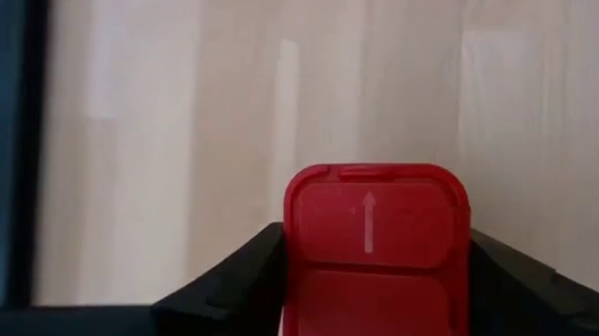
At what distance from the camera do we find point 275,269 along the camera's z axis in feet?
0.28

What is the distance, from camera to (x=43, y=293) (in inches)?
9.40

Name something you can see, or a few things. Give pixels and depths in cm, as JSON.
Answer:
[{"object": "red-lidded spice container", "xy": [373, 252], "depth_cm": 9.2}, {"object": "red lid", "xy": [298, 252], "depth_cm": 9.7}]

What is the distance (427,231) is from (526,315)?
2.9 cm

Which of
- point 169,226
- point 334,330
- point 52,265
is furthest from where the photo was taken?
point 52,265

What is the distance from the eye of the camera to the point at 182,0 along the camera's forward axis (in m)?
0.23

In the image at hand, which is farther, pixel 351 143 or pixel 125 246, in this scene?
pixel 125 246

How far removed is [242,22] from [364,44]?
0.07 metres

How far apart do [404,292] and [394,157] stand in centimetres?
10.7

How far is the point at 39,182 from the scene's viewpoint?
0.802ft

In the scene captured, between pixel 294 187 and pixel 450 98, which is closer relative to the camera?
pixel 294 187

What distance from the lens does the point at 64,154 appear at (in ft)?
0.79

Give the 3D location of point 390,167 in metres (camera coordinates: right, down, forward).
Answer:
(0.024, 0.000, 0.095)

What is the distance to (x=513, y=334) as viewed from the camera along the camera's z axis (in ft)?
0.23

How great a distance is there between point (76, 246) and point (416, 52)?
9.06 inches

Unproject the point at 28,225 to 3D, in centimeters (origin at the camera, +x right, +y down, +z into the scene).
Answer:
(-17.0, 3.6, 24.1)

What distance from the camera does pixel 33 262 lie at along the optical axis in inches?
9.52

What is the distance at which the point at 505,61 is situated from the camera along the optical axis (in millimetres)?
175
